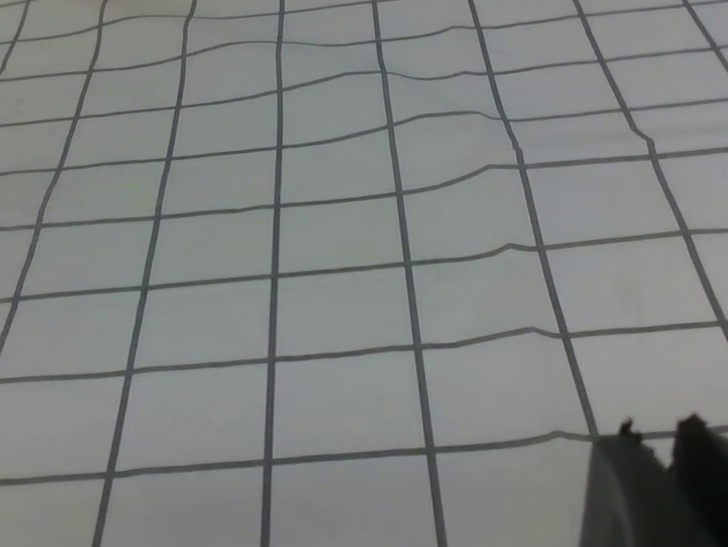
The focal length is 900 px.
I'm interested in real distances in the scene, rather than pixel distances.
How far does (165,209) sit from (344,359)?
11.1 centimetres

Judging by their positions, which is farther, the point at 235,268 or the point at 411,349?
the point at 235,268

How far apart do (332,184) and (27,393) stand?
0.460 ft

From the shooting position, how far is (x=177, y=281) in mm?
327

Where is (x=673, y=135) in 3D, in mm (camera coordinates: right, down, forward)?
(119, -53, 360)

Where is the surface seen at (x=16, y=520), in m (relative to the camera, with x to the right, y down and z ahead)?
(-0.102, 0.072, 0.259)

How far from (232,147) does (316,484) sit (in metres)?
0.174

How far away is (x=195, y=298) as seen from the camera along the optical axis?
12.59 inches

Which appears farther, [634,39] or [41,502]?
[634,39]

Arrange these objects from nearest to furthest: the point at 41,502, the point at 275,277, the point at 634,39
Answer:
the point at 41,502 < the point at 275,277 < the point at 634,39

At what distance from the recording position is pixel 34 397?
293mm

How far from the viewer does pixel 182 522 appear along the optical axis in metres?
0.255

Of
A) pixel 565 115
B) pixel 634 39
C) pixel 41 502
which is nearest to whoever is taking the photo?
pixel 41 502

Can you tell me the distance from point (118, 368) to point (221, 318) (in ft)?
0.127

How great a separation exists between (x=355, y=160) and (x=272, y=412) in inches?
5.06

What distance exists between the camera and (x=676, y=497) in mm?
96

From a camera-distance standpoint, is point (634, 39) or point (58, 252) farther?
point (634, 39)

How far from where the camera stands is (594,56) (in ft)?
1.333

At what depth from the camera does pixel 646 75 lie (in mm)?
391

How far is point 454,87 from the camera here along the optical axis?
0.400 m

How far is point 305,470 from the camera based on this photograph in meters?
0.264

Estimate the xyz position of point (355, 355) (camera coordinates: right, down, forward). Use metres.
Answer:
(-0.003, 0.027, 0.294)

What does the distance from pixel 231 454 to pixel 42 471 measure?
58 millimetres
